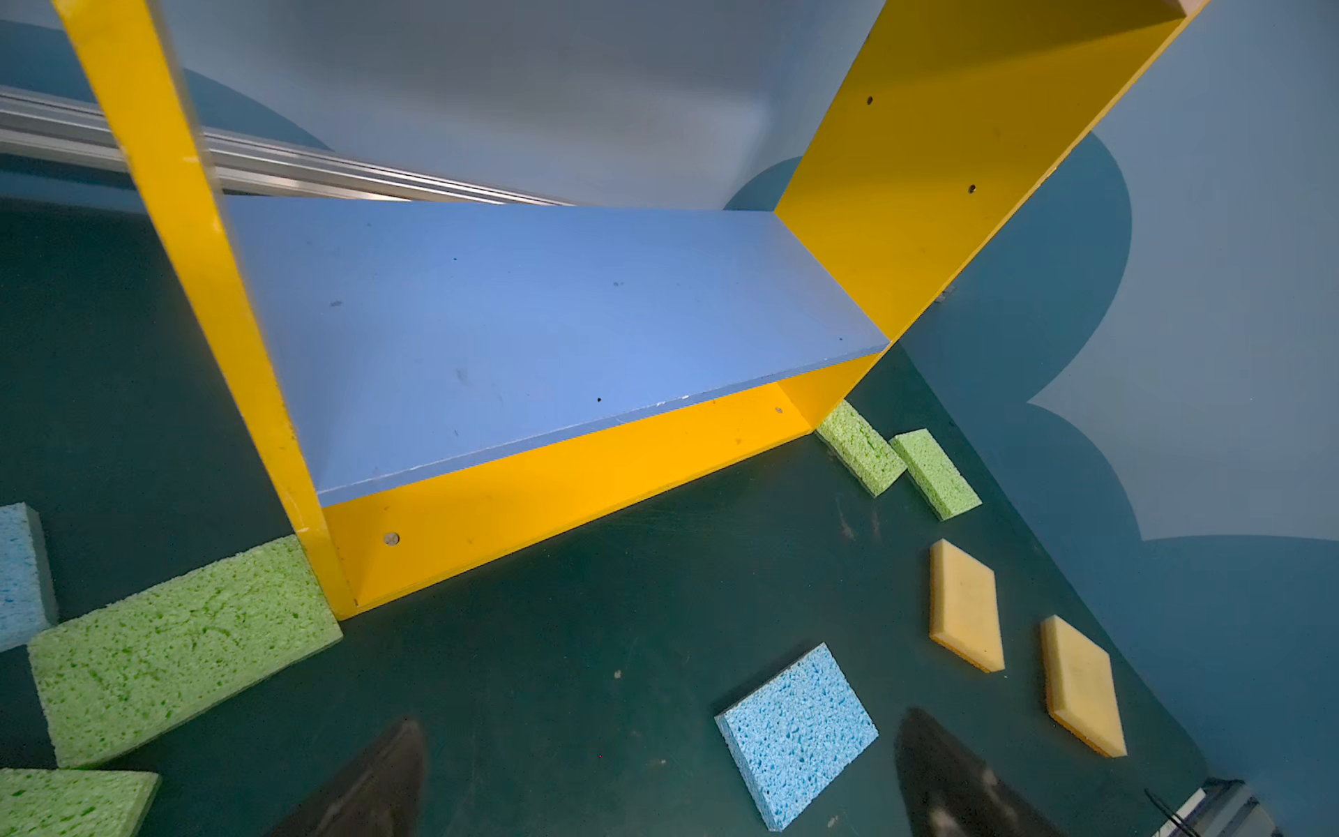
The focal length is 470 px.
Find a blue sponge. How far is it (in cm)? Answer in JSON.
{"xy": [797, 730], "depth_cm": 35.4}
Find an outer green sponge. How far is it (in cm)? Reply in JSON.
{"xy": [132, 667], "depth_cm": 24.2}
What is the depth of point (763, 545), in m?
0.454
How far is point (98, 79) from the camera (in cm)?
8.5
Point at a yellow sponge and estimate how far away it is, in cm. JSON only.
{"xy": [964, 612], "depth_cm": 48.0}
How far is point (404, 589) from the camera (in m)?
0.316
